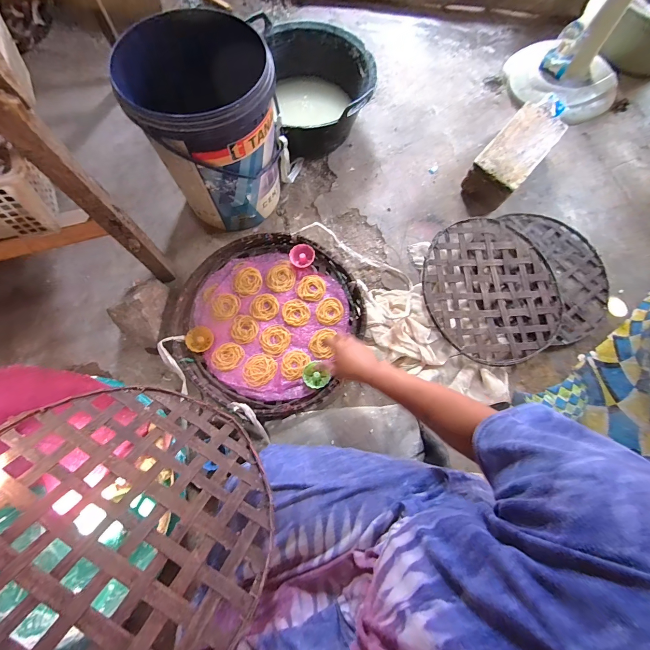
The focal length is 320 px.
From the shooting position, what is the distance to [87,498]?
1.282 feet

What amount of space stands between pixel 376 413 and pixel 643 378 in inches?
30.05

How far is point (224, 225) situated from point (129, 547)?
0.762 metres

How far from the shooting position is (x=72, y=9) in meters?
1.186

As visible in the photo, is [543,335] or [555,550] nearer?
[555,550]

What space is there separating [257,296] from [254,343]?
123 millimetres

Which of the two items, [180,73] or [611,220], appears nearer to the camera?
[180,73]

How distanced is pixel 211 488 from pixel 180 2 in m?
1.686

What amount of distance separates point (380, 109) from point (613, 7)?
0.693m

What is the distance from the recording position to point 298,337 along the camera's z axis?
0.775 meters

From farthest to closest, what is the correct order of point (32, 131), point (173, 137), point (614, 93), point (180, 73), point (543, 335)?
point (614, 93) → point (543, 335) → point (180, 73) → point (173, 137) → point (32, 131)

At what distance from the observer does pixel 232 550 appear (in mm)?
405

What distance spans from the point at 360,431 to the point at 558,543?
1.648 feet

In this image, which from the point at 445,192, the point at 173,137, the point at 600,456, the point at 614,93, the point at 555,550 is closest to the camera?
the point at 555,550

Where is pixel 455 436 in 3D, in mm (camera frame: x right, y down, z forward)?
(191, 164, 466)

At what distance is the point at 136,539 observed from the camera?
38.1 cm

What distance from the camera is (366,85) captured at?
93.7 cm

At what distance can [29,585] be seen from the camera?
32.4cm

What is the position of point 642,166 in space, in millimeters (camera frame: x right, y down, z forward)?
(1018, -509, 1018)

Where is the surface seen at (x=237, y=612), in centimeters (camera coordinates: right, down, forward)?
(-9.9, 32.5, 35.9)

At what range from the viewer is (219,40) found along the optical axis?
0.700 m

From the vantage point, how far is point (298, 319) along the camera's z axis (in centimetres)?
78.8

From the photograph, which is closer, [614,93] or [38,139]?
[38,139]
